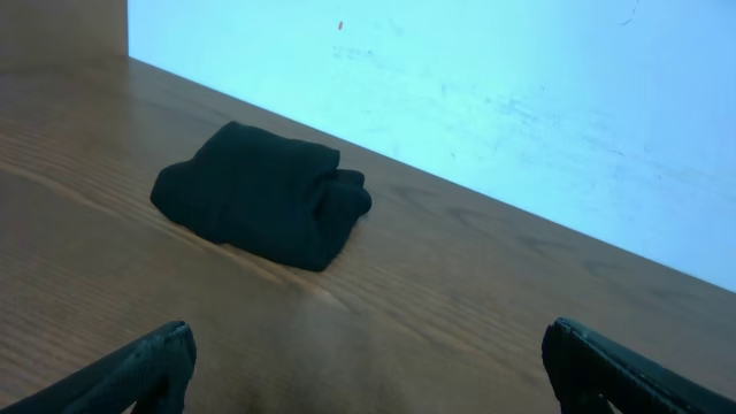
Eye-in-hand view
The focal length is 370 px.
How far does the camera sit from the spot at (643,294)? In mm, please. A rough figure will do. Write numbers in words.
five hundred ten millimetres
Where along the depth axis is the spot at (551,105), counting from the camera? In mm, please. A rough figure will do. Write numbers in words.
five hundred thirty-two millimetres
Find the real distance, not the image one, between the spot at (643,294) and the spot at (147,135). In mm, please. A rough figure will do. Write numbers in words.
six hundred eighty-seven millimetres
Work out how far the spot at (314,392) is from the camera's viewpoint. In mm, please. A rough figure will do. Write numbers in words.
two hundred fifty-four millimetres
